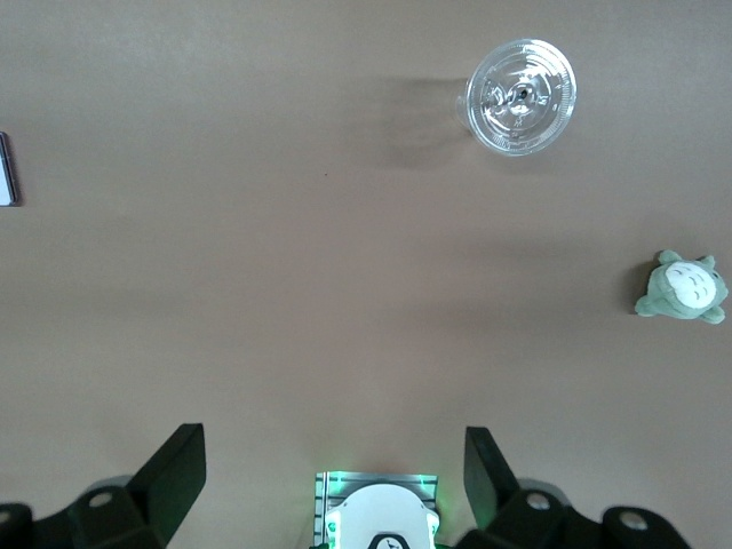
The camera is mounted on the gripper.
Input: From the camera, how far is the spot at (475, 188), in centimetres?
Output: 56.0
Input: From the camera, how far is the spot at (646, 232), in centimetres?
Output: 58.4
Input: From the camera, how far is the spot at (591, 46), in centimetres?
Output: 51.0
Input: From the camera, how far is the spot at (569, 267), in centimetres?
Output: 59.8
